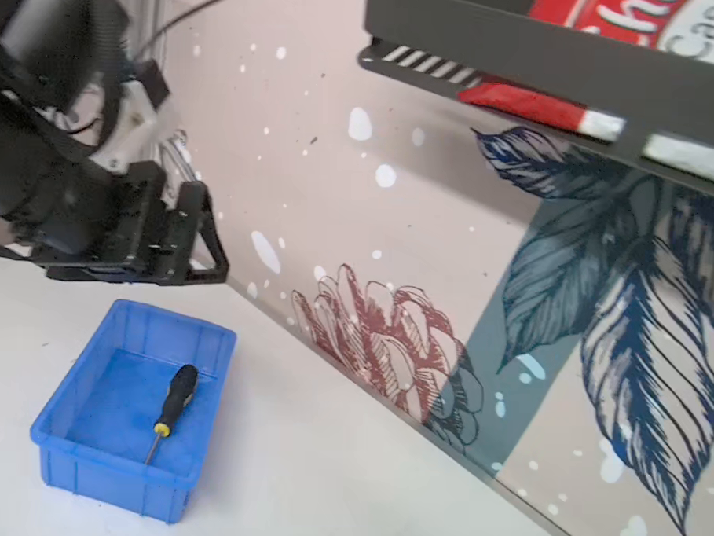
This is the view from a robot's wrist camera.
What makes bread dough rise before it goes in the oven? Usually yeast
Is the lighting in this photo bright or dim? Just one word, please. Bright
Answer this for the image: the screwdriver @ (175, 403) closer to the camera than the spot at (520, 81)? no
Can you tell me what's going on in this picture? A dark robot gripper hovers near a blue plastic bin holding a screwdriver on a white surface, beside a pale pink wall decorated with flowers and leaves.
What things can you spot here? I can see a blue bin, a screwdriver, a black gripper, a white surface, a wall with a botanical pattern, and a dark shelf-like object with red and white items.
